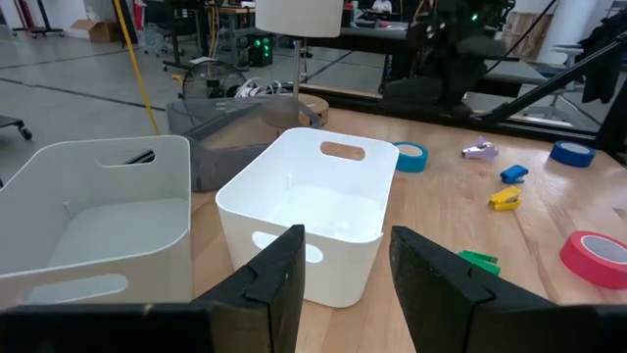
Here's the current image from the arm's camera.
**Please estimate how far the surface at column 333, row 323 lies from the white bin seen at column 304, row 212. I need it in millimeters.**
150 millimeters

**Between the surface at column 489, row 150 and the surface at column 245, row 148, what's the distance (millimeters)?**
417 millimeters

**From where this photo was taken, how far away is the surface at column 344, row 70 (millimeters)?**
3556 millimeters

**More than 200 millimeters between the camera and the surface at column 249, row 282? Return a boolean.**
false

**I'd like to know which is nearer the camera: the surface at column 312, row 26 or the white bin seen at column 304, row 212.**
the white bin seen at column 304, row 212

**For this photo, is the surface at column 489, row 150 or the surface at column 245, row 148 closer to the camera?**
the surface at column 245, row 148

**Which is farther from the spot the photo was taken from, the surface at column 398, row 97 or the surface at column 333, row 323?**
the surface at column 398, row 97

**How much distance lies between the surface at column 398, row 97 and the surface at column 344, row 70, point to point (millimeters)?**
3280 millimeters

